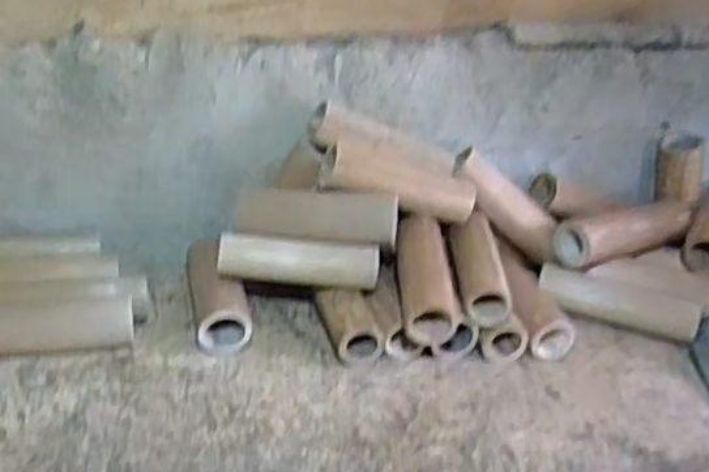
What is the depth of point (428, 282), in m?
0.86
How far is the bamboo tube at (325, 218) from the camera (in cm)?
92.3
